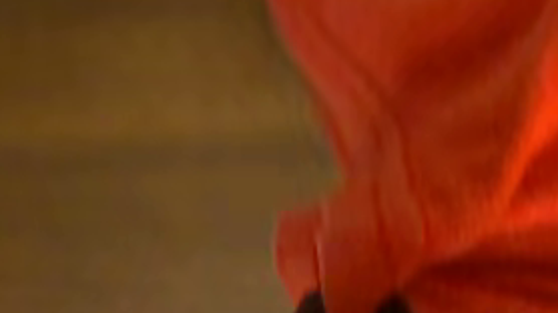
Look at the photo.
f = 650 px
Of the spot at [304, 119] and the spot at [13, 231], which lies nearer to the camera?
It looks like the spot at [304, 119] is nearer.
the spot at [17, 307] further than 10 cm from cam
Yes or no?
Yes.
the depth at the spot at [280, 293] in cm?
22.3 cm from the camera.
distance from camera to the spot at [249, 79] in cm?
22.6 cm, roughly.
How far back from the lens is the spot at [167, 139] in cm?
23.6 cm from the camera.
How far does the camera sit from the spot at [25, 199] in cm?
Close to 25.3 cm.
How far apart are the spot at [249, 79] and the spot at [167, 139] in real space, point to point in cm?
Straight line: 3.7 cm.
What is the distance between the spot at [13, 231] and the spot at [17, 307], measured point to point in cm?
Looks like 2.7 cm.
